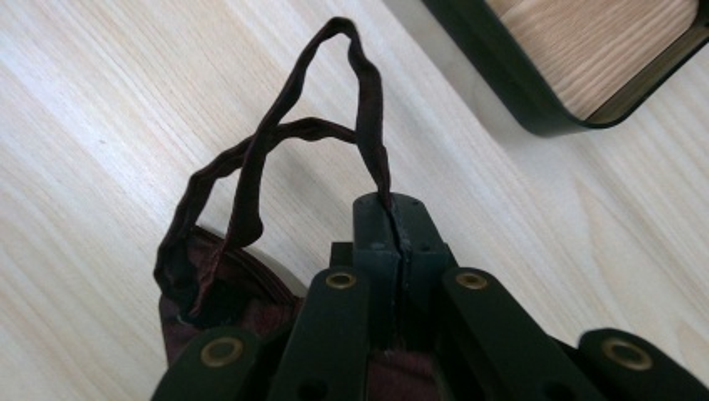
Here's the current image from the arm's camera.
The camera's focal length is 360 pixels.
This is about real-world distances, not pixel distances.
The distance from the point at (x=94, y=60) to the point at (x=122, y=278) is 8.8 cm.
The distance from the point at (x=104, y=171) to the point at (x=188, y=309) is 6.8 cm.
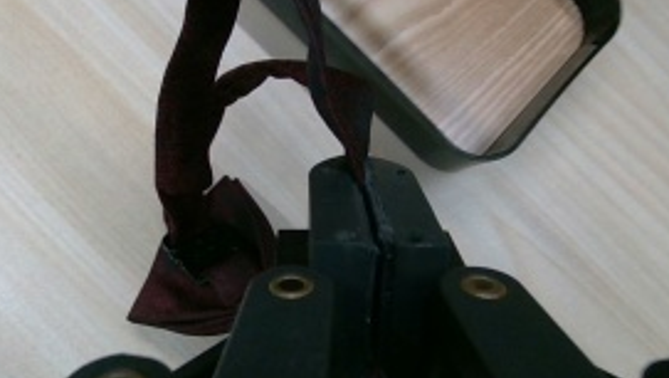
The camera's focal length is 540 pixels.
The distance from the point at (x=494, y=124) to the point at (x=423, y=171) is 3.4 cm.
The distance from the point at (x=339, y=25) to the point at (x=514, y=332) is 16.7 cm.
